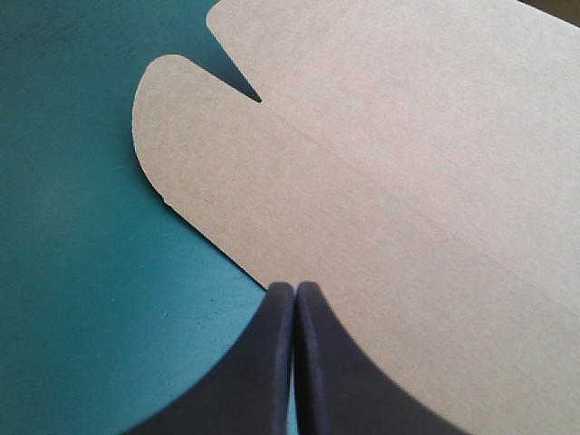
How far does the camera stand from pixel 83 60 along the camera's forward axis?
15.66 inches

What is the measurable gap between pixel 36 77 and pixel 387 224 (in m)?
0.311

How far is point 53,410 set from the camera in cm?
22.8

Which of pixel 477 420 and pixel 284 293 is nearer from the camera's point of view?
pixel 284 293

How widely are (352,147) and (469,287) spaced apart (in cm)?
13.8

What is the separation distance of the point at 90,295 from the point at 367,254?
0.175 meters

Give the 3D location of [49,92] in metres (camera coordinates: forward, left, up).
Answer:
(0.369, 0.196, 0.085)

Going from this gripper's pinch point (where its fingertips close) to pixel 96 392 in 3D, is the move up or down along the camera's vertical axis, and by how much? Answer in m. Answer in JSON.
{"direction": "down", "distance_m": 0.070}

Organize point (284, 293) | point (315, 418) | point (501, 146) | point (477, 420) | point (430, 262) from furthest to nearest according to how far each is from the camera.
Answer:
point (501, 146) > point (430, 262) > point (477, 420) > point (284, 293) > point (315, 418)

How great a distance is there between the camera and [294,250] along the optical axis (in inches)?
11.74

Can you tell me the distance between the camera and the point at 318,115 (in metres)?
0.380

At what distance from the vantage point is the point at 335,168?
34.6 cm

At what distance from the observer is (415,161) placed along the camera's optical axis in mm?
358

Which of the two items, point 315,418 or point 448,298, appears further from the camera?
point 448,298

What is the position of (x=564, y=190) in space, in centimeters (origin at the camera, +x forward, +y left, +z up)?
(35.2, -21.4, 0.4)

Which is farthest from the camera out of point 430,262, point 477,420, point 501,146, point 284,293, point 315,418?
point 501,146

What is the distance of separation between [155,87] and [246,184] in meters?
0.130

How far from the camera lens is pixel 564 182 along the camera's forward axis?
358mm

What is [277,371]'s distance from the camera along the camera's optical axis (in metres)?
0.077

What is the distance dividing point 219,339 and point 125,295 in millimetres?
63

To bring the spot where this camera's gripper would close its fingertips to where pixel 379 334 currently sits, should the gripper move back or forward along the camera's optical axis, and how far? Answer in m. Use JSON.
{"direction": "forward", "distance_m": 0.146}

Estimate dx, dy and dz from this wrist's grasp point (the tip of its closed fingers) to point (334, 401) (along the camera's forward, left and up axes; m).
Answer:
(-0.054, -0.006, 0.001)

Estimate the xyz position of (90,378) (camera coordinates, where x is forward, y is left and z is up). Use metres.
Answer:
(0.239, 0.105, -0.096)

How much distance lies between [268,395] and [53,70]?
0.399 meters

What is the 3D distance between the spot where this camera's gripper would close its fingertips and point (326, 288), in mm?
164

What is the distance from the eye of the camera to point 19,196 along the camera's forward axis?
306 mm
